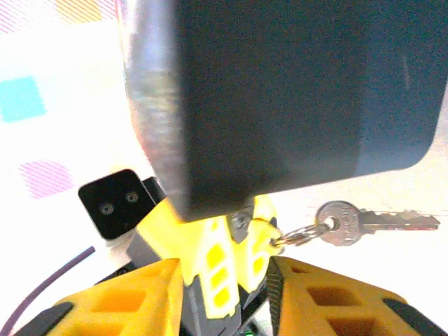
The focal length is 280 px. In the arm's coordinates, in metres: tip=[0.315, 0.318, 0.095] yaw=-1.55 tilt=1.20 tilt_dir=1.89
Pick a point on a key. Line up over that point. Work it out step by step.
Key: at (375, 222)
Spot straight below the gripper: (404, 200)
Gap right in the image ≈ -0.005 m
Gap up in the image ≈ -0.022 m
Image right, in the arm's axes = (cos(yaw), sin(yaw)) = (cos(-1.55), sin(-1.55)) = (0.021, -1.000)
Image up, in the arm's axes = (-sin(yaw), cos(yaw)) = (1.000, 0.021)
Move = gap right * image right + gap up * image up = -0.005 * (0.021, -1.000) + (-0.022) * (1.000, 0.021) = (-0.022, 0.005) m
New position = tip + move = (0.315, 0.318) + (-0.022, 0.005) = (0.293, 0.323) m
Length of the move = sqrt((-0.022)^2 + 0.005^2) = 0.023 m
Lined up before the move (within 0.02 m)? 0.023 >= 0.02, so no
